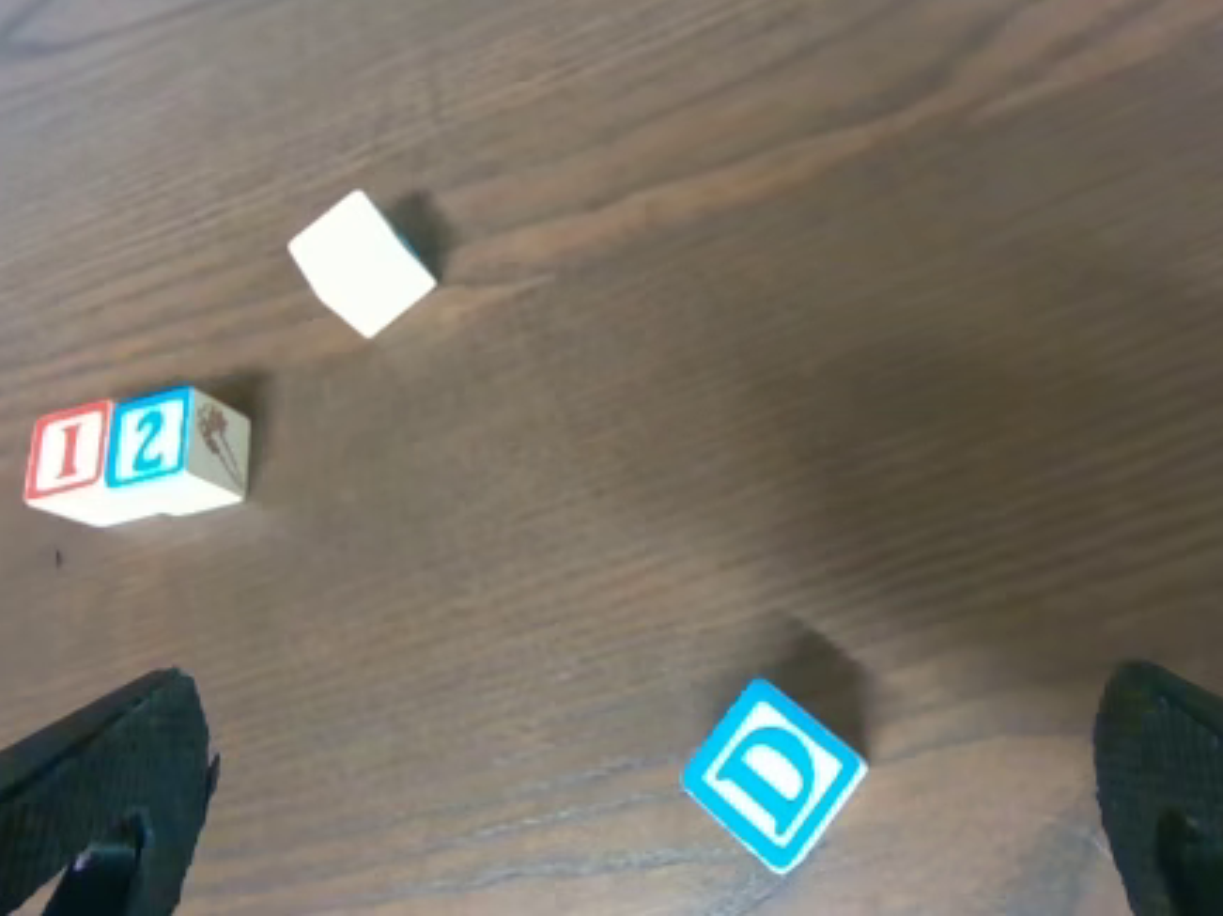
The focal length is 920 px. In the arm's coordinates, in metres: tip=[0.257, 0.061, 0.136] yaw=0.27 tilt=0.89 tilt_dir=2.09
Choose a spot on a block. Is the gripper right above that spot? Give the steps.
Block: at (773, 773)
Going straight down, the gripper lands at: (791, 779)
Error right in the image ≈ -0.004 m
Error up in the image ≈ 0.001 m
Image right, in the arm's axes = (cos(yaw), sin(yaw)) = (cos(0.27), sin(0.27)) = (0.964, 0.267)
Image up, in the arm's axes = (-sin(yaw), cos(yaw)) = (-0.267, 0.964)
Move = error right × image right + error up × image up = -0.004 × (0.964, 0.267) + 0.001 × (-0.267, 0.964) = (-0.004, 0.000) m
New position = tip + move = (0.257, 0.061) + (-0.004, 0.000) = (0.253, 0.061) m
Length of the move = √((-0.004)² + 0.000²) = 0.004 m
Lined up (within 0.02 m)? 0.004 < 0.02, so yes
